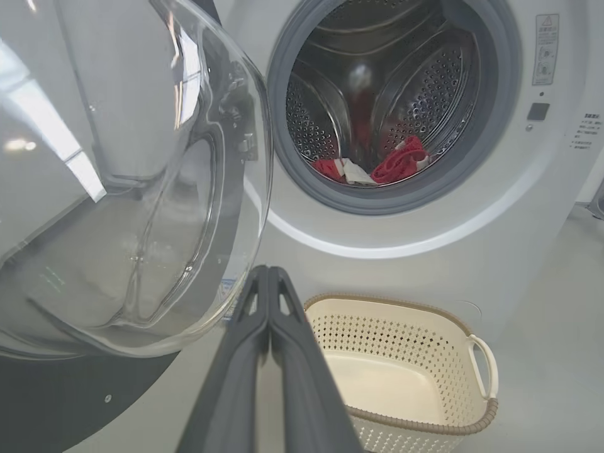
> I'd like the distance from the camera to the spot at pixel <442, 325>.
approx. 20.7 inches
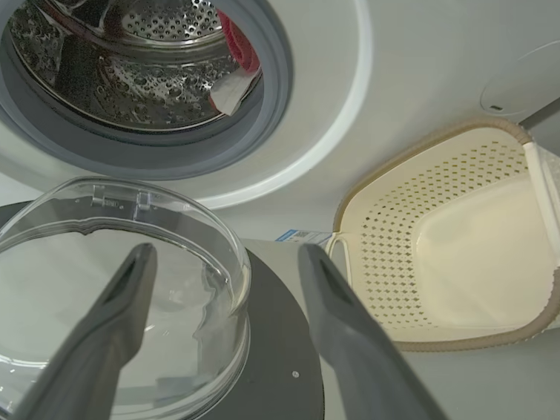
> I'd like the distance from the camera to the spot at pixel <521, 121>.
approx. 15.7 inches
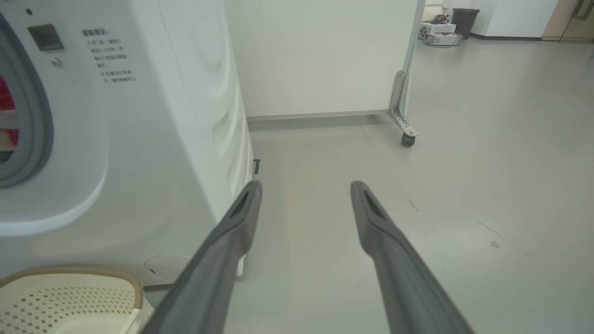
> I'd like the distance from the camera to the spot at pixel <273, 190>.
approx. 25.8 inches
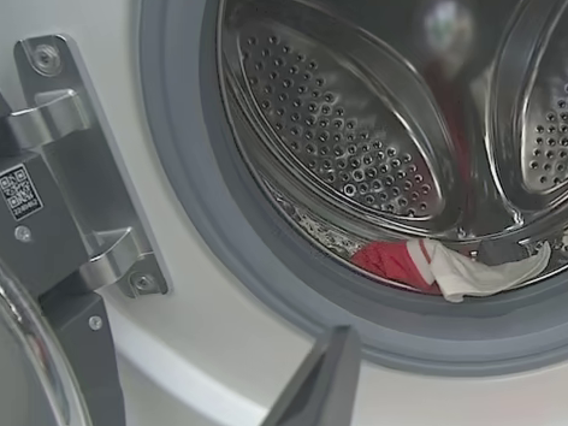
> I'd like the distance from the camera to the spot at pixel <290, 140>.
approx. 13.9 inches
